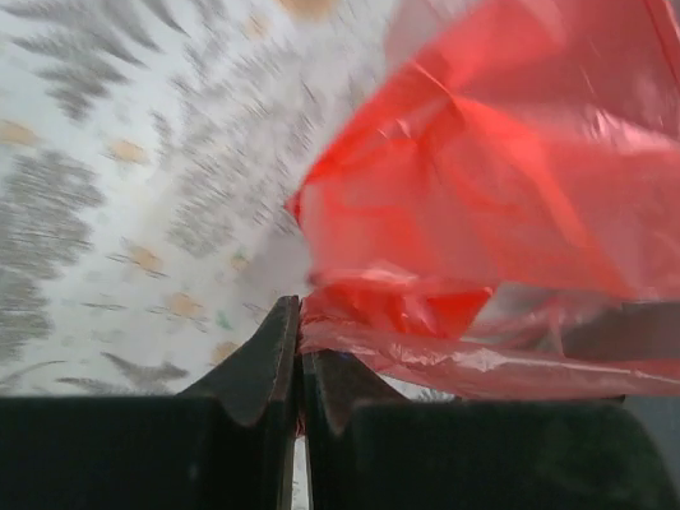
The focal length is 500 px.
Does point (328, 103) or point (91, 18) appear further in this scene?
point (328, 103)

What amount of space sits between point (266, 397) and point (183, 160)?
23.8cm

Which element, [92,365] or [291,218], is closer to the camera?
[92,365]

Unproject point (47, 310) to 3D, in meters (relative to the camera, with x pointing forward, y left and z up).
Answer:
(0.264, 0.161, -0.031)

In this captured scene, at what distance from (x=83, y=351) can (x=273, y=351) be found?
0.717ft

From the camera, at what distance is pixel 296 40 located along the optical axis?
310mm

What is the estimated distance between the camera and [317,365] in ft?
0.31

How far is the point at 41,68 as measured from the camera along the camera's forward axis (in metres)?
0.26

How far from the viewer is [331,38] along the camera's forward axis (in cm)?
31.8

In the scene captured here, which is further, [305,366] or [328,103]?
[328,103]

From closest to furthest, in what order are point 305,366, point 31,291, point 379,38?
1. point 305,366
2. point 31,291
3. point 379,38

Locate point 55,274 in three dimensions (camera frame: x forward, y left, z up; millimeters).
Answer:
(265, 157, -11)

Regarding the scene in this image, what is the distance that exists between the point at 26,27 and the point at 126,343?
0.598 feet

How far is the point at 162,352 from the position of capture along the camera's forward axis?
286mm

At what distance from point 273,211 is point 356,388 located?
0.767 ft

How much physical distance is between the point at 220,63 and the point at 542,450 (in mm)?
302

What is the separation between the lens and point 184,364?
0.29m

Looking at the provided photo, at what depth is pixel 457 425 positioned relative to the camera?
34mm

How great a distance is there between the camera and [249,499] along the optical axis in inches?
2.11

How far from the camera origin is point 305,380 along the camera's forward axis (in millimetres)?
88

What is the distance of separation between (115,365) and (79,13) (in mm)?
199

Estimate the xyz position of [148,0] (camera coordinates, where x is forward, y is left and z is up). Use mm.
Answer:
(278, 110, 147)

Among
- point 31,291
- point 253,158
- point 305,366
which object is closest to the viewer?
point 305,366
